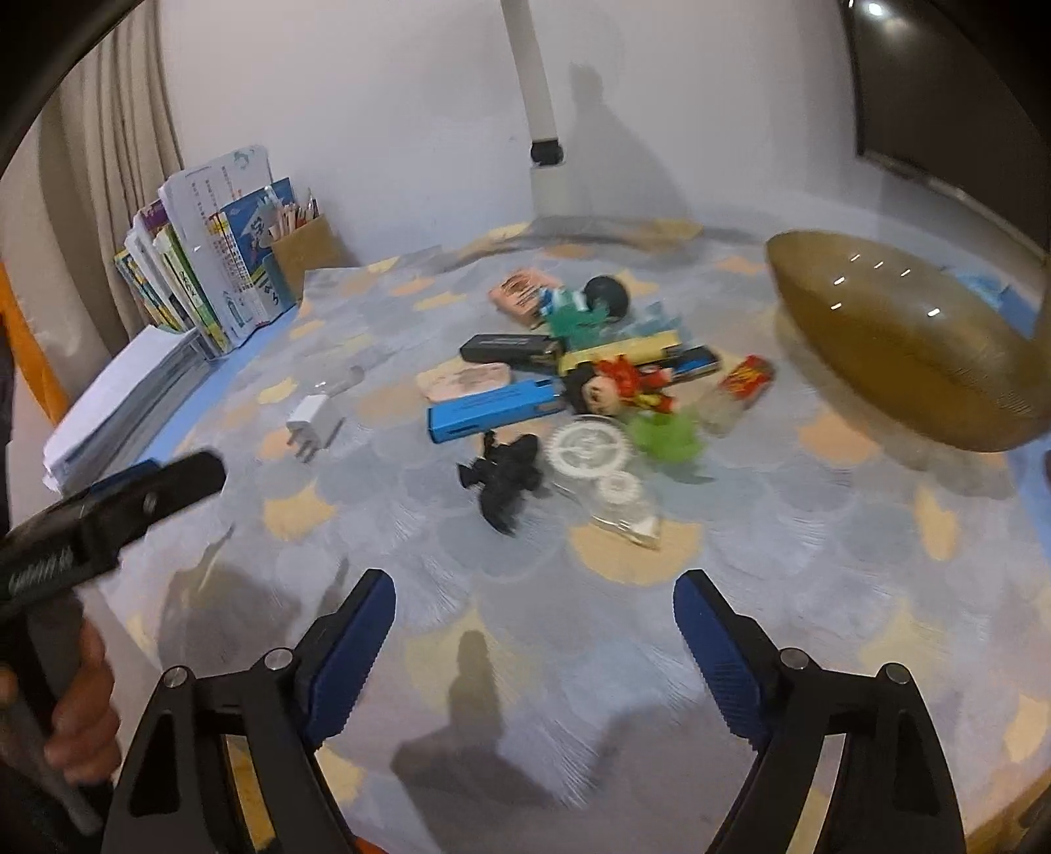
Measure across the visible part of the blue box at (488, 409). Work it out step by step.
Real size ≈ 8.1 cm
Edge pixels: (427, 425), (561, 390)
Size in the image = √((561 − 427)² + (425 − 390)²) = 138 px
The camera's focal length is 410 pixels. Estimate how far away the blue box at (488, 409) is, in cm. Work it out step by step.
Depth = focal length × real size ÷ size in the image = 410 × 8.1 ÷ 138 = 24.1 cm
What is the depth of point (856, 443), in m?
0.180
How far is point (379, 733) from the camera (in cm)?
12.7
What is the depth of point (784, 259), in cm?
24.5
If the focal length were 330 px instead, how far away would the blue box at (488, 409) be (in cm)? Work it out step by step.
Depth = focal length × real size ÷ size in the image = 330 × 8.1 ÷ 138 = 19.4 cm
